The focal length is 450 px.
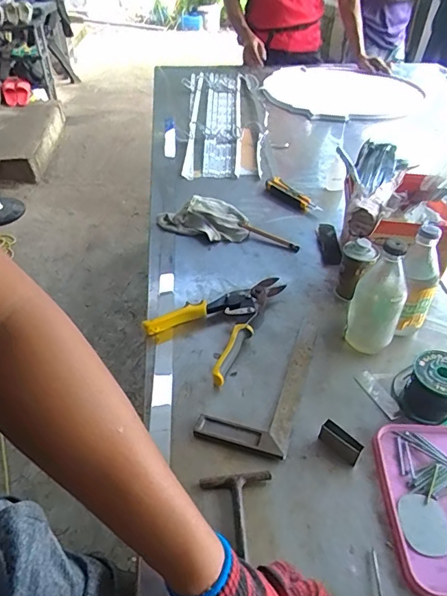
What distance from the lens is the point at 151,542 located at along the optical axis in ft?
1.002

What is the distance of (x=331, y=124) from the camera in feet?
4.567

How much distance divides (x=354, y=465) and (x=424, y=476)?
7.7cm

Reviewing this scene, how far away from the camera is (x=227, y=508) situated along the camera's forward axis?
1.601 ft

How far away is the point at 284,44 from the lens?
187.5 centimetres

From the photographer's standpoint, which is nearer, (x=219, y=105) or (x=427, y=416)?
(x=427, y=416)

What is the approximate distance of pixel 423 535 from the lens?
45.6cm

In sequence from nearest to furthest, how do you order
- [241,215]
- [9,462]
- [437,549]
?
1. [437,549]
2. [241,215]
3. [9,462]

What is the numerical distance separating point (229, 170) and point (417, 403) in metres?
0.730

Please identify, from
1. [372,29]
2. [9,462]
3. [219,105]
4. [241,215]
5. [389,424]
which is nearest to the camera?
[389,424]

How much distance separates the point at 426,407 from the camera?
57.2 cm

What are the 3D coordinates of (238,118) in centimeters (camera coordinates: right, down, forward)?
(4.5, -55.5, 137.9)

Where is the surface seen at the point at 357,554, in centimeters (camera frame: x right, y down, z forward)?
(13.4, 25.6, 44.7)

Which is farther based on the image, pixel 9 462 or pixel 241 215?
pixel 9 462

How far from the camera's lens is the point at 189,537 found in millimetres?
311

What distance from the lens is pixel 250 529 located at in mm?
470

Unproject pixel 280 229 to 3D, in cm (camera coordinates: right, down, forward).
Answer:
(11.7, -14.0, 91.7)

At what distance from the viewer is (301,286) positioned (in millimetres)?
772

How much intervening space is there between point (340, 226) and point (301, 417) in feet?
1.599

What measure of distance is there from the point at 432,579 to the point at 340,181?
0.815 meters

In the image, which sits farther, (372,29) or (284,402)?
(372,29)

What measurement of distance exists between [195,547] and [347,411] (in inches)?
12.48

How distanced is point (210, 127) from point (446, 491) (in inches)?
44.62
